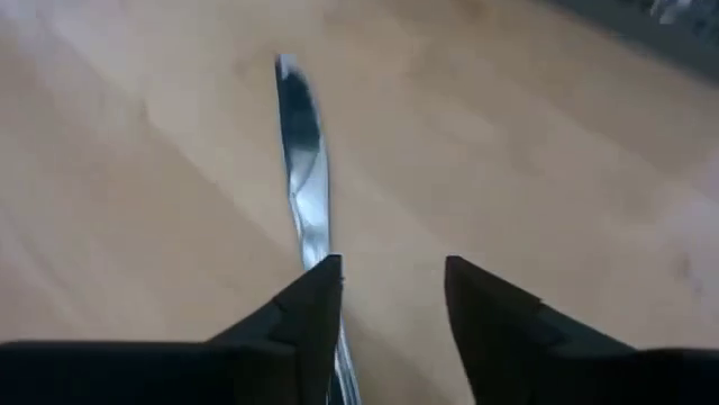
Question: Tell the distance of the fingers tips to the knife.
[a] 29.7 centimetres
[b] 9.1 centimetres
[c] 16.5 centimetres
Answer: b

